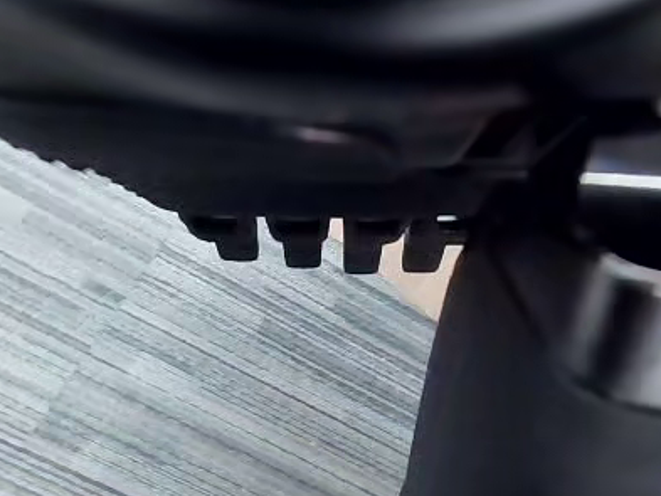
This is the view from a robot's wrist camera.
Where along the depth axis is point x=443, y=204, counting from the camera?
Answer:
0.069 m.
Where along the depth axis is point x=300, y=195, counting from the camera?
Answer:
0.069 m.
Where along the depth axis is point x=199, y=316, counting from the camera?
Answer:
0.620 m.
Where along the depth axis is point x=352, y=343, counting from the camera?
Answer:
0.657 m.
Where along the depth axis is point x=350, y=375, counting from the camera?
Answer:
0.636 m.
Where along the depth axis is point x=254, y=185, counting from the camera?
Answer:
0.065 m.
